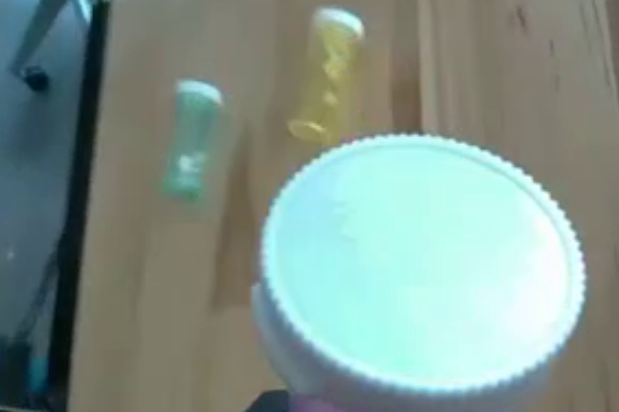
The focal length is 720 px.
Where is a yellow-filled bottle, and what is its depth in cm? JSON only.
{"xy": [318, 126], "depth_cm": 37.3}
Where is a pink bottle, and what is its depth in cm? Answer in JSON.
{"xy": [421, 287], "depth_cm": 5.9}
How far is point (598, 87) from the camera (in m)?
0.305
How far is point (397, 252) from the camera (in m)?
0.061
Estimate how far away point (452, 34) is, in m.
0.349
